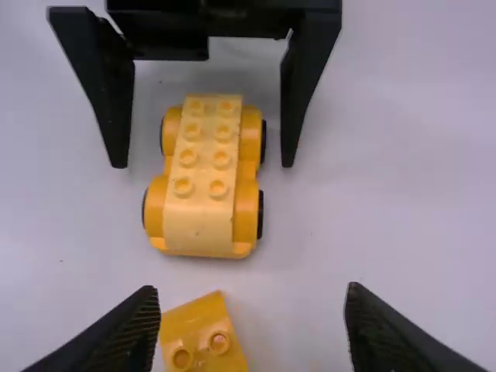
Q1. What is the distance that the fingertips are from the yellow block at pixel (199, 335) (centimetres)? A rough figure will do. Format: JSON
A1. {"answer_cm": 5}

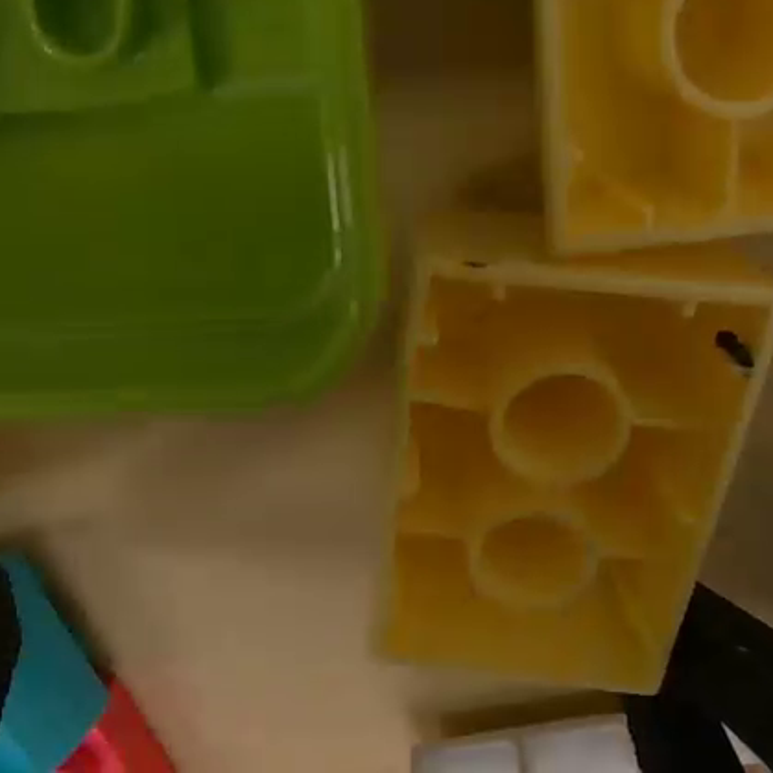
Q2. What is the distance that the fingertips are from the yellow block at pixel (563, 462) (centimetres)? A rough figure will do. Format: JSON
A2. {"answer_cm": 4}

